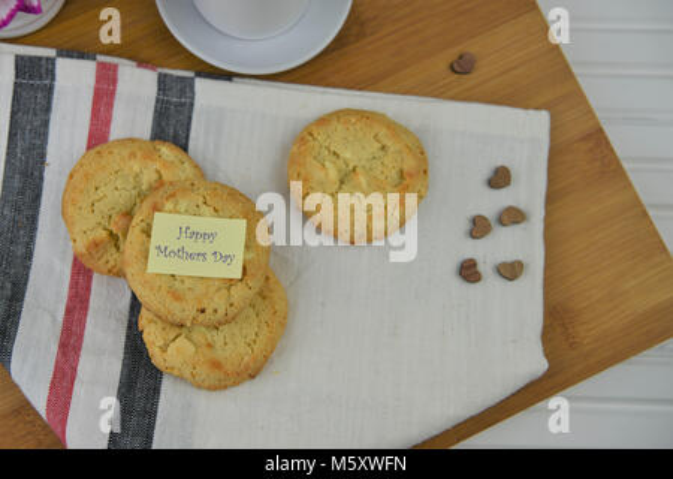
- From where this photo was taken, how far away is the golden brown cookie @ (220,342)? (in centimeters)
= 45
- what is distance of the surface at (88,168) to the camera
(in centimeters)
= 46
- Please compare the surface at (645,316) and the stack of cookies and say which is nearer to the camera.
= stack of cookies
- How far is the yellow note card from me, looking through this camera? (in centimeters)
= 43
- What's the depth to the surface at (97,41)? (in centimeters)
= 50
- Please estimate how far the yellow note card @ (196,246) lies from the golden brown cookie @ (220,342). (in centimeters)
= 5
